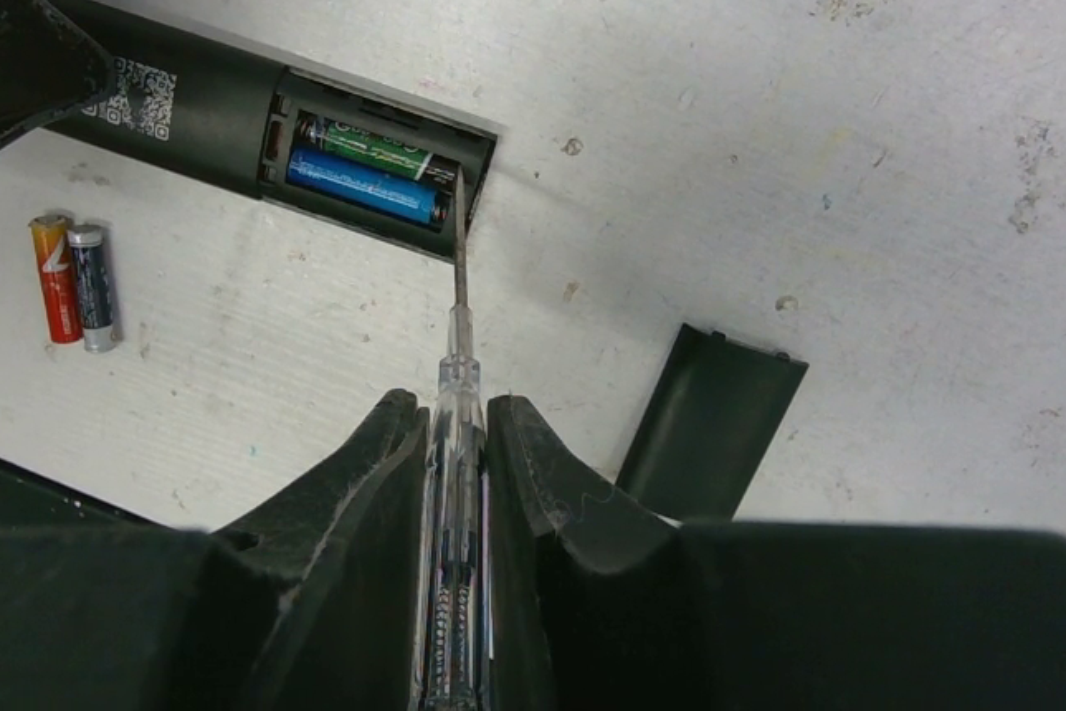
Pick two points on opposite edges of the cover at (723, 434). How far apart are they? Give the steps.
Actual span ≈ 3.9 cm
Opposite edges: (648, 402), (765, 452)
Span in pixels = √((765 - 648)² + (452 - 402)²) = 127 px
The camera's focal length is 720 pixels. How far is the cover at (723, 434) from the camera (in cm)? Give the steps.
Distance from the camera = focal length × actual span / span in pixels = 720 × 3.9 / 127 = 22.1 cm
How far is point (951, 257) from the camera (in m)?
0.199
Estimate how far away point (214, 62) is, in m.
0.193
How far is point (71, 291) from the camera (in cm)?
23.5
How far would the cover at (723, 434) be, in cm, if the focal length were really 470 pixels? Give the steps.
Distance from the camera = focal length × actual span / span in pixels = 470 × 3.9 / 127 = 14.4 cm
